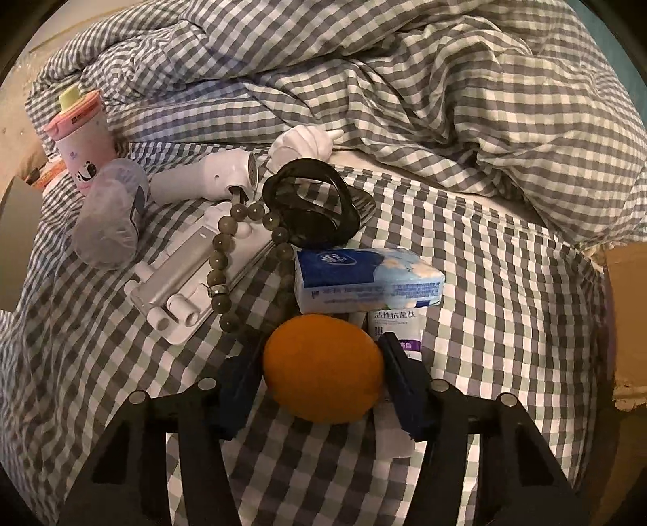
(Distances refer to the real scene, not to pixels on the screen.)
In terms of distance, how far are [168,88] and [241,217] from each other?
24.7cm

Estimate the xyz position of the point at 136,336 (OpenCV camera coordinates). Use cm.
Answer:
(-12.0, 4.1, 12.4)

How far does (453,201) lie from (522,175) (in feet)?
0.247

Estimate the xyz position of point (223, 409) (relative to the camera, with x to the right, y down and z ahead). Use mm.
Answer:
(-31, 42, 64)

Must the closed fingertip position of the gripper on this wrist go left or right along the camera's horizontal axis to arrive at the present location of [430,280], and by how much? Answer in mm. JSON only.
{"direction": "right", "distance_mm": 49}

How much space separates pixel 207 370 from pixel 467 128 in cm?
26.8

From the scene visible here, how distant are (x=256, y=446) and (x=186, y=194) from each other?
0.637 feet

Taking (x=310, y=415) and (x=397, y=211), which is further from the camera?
(x=397, y=211)

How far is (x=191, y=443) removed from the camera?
1.83 inches

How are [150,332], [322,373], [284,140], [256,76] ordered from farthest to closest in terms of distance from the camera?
[256,76] → [284,140] → [150,332] → [322,373]

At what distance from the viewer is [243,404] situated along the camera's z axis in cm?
7.3

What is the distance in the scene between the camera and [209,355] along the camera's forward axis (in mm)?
125

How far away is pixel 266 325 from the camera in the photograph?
0.137m

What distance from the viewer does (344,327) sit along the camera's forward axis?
98 mm

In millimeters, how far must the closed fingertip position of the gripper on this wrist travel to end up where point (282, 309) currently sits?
33

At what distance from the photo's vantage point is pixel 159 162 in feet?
0.798

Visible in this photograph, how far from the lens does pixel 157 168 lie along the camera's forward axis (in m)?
0.227

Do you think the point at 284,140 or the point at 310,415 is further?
the point at 284,140

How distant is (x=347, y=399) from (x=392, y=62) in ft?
0.883

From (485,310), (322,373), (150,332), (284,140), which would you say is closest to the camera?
(322,373)

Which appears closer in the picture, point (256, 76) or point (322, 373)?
point (322, 373)

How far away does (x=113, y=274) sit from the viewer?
14.7cm

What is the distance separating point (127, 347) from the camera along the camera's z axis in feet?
0.385

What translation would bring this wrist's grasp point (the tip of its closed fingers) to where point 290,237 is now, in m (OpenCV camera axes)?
(-0.023, -0.059, 0.034)

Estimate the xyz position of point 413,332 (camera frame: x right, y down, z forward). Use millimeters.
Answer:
(49, 33, 129)

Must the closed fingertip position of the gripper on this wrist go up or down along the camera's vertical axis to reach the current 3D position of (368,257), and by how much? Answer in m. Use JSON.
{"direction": "up", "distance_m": 0.044}

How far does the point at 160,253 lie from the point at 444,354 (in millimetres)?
207
